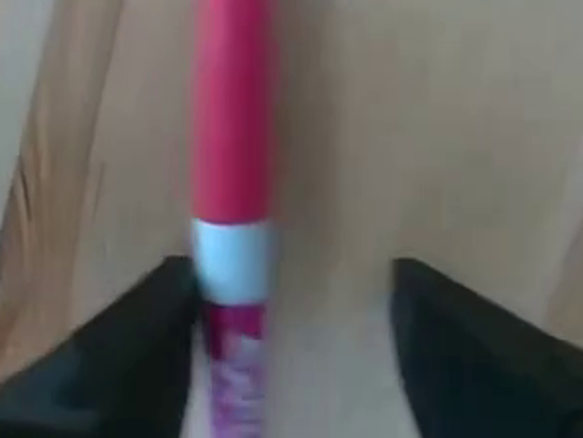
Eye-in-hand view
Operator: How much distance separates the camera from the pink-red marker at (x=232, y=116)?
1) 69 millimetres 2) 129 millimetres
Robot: 1) 69 millimetres
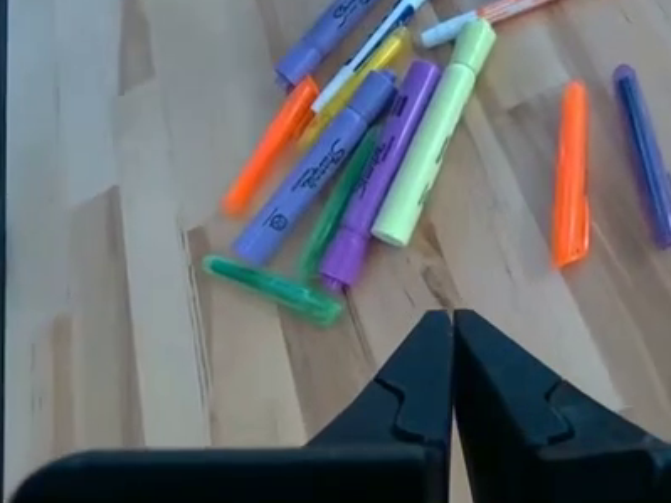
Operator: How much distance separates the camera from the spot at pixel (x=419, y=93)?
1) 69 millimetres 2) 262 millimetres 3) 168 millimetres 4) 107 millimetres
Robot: 2) 262 millimetres
